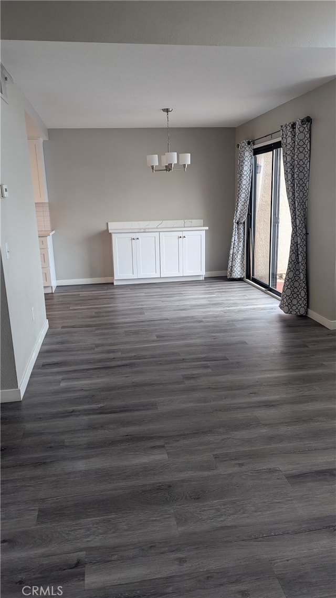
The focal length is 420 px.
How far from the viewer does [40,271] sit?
456 centimetres

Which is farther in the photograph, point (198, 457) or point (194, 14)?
point (194, 14)

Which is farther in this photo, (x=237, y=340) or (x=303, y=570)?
(x=237, y=340)

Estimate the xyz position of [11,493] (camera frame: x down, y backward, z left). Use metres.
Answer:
(1.00, -2.17, 0.81)

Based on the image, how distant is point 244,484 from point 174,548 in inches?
21.6

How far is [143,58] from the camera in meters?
3.30

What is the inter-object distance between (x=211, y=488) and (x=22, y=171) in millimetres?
3172

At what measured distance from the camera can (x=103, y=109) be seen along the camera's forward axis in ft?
17.0

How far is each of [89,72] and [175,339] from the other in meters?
2.59

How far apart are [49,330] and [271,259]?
332cm

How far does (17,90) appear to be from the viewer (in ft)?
12.8

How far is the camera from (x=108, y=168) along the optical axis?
22.7 ft

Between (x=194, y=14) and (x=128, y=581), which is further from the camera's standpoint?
(x=194, y=14)

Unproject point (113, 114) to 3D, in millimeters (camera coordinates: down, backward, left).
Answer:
(-2438, -5547, 725)

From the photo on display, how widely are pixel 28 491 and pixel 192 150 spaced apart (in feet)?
20.0

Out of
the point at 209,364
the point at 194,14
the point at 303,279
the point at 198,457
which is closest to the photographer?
the point at 198,457

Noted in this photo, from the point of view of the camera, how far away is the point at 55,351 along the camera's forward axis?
412cm

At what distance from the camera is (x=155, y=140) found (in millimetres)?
6914

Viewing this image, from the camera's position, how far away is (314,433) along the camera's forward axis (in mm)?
2639

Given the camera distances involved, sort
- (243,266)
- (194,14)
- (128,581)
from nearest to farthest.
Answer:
(128,581) → (194,14) → (243,266)

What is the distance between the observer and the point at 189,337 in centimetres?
442

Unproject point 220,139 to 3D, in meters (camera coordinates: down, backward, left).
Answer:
(-2.69, -7.10, -0.88)

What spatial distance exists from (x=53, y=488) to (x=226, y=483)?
907 millimetres
